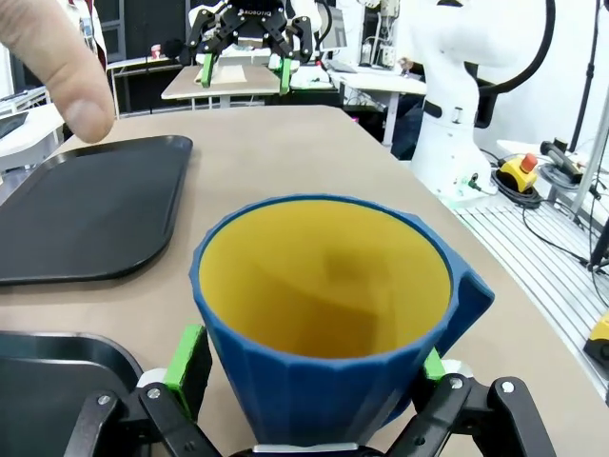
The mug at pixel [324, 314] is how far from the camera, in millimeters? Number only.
146
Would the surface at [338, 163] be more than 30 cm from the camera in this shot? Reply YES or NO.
YES
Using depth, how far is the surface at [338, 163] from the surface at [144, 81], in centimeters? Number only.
431.8
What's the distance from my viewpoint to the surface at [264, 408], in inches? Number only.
3.6
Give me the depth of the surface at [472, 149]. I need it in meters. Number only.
0.652
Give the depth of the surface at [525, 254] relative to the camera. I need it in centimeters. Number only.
54.2
